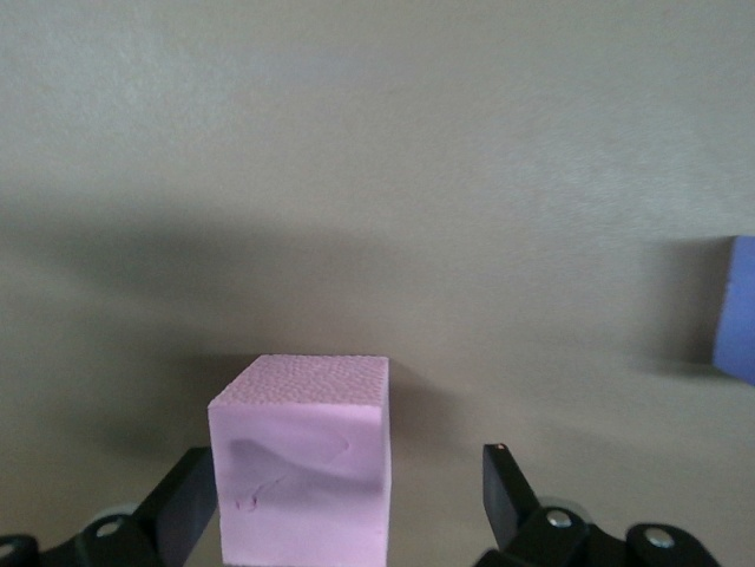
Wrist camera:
### In the image from the wrist camera, what shift lines the gripper up on the pink block near (300, 424)? I need it in cm.
left: 1.6 centimeters / up: 1.4 centimeters

### In your own frame, how far and which ways do you need to move to touch the purple block near (735, 339)? I need it in cm.
right: 15.7 centimeters / up: 3.5 centimeters / forward: 2.5 centimeters

### Camera-to-pink block near (300, 424) range? I need it in cm.
approx. 15.4 centimeters

